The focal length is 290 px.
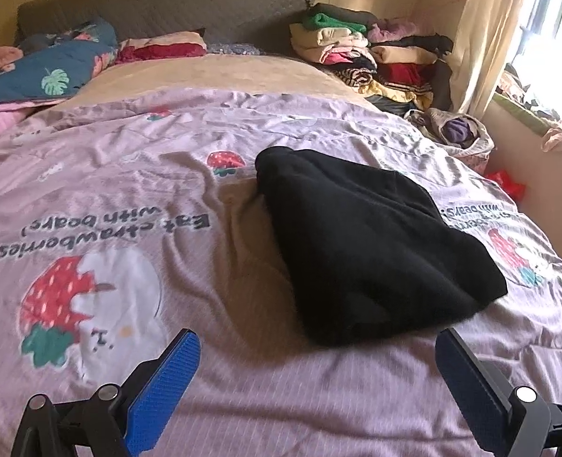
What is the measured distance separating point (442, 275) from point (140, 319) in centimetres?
24.6

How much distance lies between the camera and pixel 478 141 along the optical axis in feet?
4.182

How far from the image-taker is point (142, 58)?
1243mm

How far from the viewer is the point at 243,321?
0.701 ft

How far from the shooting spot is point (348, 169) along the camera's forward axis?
342 millimetres

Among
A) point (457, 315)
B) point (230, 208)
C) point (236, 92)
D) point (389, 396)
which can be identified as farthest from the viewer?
point (236, 92)

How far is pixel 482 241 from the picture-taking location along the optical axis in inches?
13.82

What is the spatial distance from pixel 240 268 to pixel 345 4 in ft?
8.100

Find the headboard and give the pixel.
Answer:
(161, 5)

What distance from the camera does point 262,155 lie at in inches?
13.74

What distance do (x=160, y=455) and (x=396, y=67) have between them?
1883 millimetres

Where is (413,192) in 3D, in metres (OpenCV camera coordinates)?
(0.163, -0.047, 0.333)

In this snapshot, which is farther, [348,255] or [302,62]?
[302,62]

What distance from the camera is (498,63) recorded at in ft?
3.888

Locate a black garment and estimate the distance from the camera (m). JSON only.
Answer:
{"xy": [373, 245], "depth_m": 0.217}

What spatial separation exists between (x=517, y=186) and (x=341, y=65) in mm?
1219

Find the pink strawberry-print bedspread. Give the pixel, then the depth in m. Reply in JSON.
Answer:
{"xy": [128, 217], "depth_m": 0.291}

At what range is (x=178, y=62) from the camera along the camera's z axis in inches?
45.14

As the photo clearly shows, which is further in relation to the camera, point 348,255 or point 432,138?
point 432,138

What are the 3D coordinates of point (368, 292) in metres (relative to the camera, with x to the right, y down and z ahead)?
(0.059, 0.043, 0.187)
